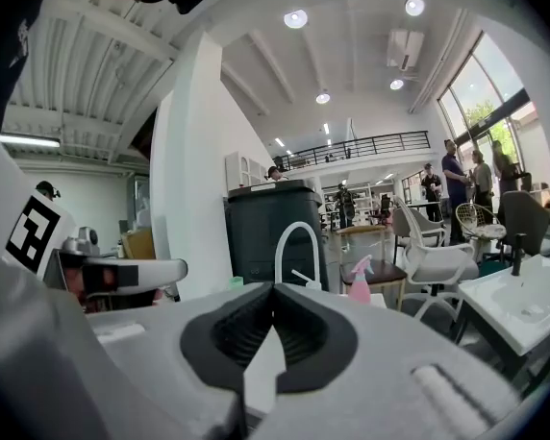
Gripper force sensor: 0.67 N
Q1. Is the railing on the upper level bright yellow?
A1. No, that railing is black.

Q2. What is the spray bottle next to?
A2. The white tap.

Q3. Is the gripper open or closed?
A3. The gripper looks closed or nearly closed, with its black fingers meeting at the tips.

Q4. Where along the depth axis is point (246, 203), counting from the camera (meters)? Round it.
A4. 0.8 metres

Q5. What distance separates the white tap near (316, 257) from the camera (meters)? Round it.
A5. 0.5 metres

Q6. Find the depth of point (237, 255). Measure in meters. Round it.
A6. 0.9 metres

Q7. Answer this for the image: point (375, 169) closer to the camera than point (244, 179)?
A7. no

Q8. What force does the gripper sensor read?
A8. 0.67 N

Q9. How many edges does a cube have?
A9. A cube has 12 edges.

